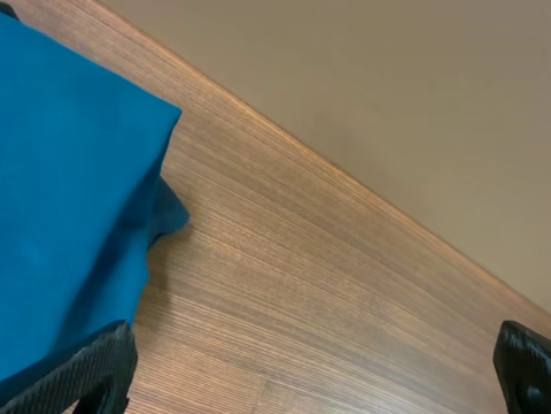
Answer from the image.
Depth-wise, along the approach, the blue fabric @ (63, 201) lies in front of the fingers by 12 cm.
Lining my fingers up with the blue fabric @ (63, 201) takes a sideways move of 15 cm to the left.
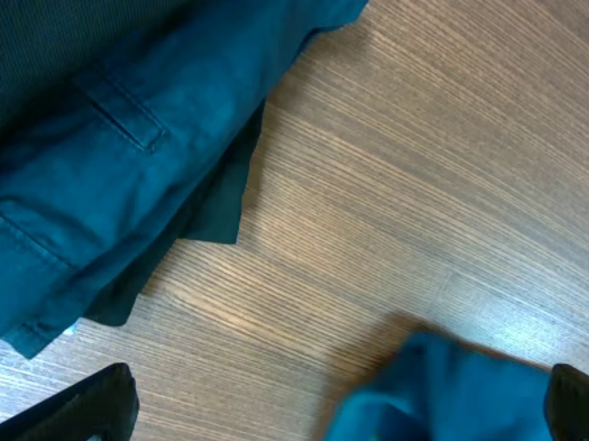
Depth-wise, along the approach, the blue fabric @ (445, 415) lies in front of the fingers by 14 cm.
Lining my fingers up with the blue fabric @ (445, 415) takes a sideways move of 7 cm to the right.
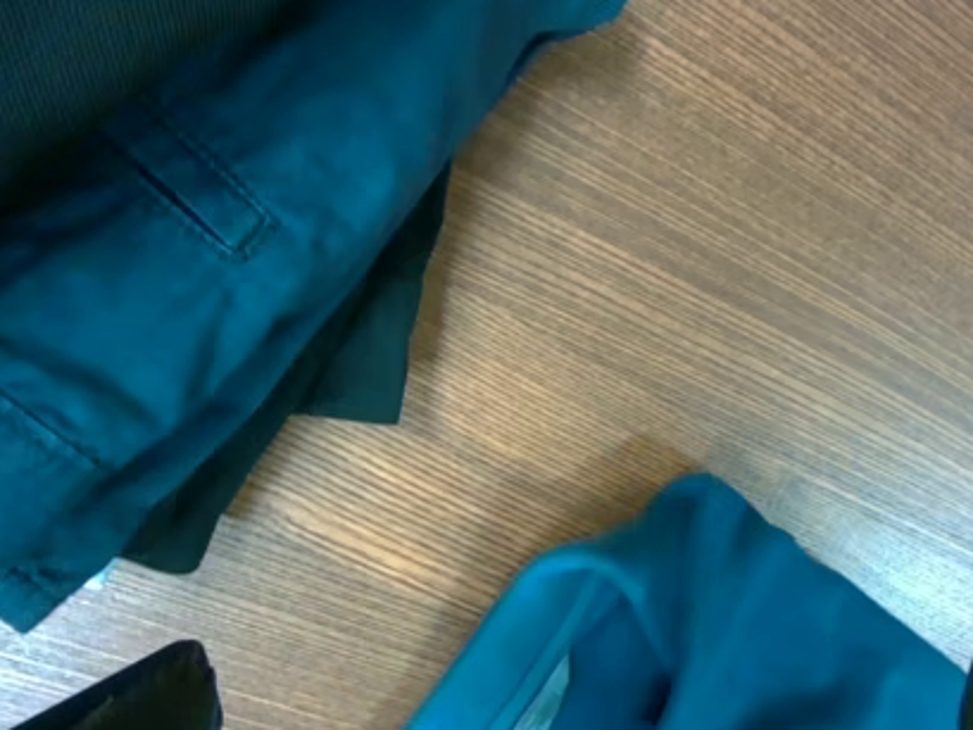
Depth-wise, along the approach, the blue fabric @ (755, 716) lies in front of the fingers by 10 cm.
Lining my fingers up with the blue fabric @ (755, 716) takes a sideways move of 5 cm to the right.
